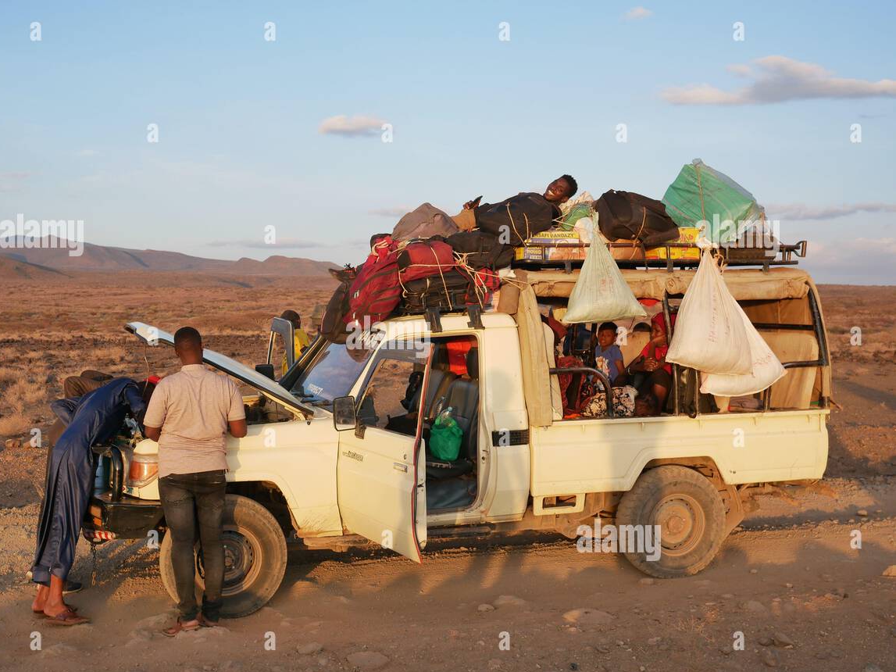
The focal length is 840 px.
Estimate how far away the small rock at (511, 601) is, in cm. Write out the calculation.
Edges: (493, 603), (525, 601)
True size ≈ 24.1 cm
Size in pixels = √((525 - 493)² + (603 - 601)²) = 32 px
Depth = focal length × true size / size in pixels = 840 × 24.1 / 32 = 632.6 cm
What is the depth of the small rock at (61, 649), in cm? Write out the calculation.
Edges: (41, 652), (78, 650)
True size ≈ 23.1 cm
Size in pixels = √((78 - 41)² + (652 - 650)²) = 37 px
Depth = focal length × true size / size in pixels = 840 × 23.1 / 37 = 524.4 cm
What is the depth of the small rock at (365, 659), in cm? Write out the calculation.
Edges: (347, 660), (388, 660)
True size ≈ 25.6 cm
Size in pixels = 388 - 347 = 41 px
Depth = focal length × true size / size in pixels = 840 × 25.6 / 41 = 524.5 cm
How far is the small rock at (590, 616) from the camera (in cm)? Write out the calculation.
Edges: (562, 616), (612, 618)
True size ≈ 34.7 cm
Size in pixels = √((612 - 562)² + (618 - 616)²) = 50 px
Depth = focal length × true size / size in pixels = 840 × 34.7 / 50 = 583.0 cm
